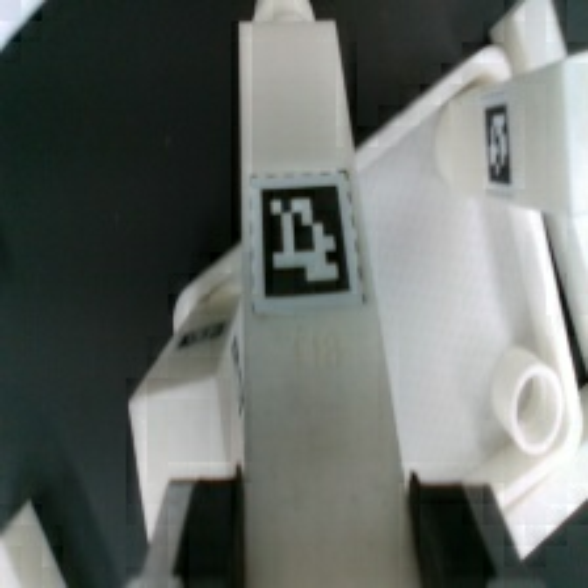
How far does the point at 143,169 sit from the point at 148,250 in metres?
0.03

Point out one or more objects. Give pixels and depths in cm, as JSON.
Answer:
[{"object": "tabletop", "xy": [119, 211], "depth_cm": 26.7}, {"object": "standing leg", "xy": [500, 132], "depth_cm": 18.8}]

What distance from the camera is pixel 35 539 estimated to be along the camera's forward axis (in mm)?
279

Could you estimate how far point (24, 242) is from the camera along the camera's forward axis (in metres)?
0.27

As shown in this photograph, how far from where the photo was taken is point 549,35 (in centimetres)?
23.2

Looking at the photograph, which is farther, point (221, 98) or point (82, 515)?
point (82, 515)

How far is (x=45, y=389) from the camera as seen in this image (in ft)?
0.91

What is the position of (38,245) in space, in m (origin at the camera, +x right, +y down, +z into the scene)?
(-0.167, -0.016, 0.267)

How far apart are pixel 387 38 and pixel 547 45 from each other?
0.292ft

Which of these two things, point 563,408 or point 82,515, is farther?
point 82,515

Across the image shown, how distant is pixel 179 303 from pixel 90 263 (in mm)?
65

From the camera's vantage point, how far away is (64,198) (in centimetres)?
26.5

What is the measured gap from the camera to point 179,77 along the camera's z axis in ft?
0.85

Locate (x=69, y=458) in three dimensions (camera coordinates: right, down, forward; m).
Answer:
(-0.155, 0.064, 0.282)

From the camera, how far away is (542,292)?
270 millimetres

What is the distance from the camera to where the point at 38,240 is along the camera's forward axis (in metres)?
0.27

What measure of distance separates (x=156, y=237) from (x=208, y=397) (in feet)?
0.47
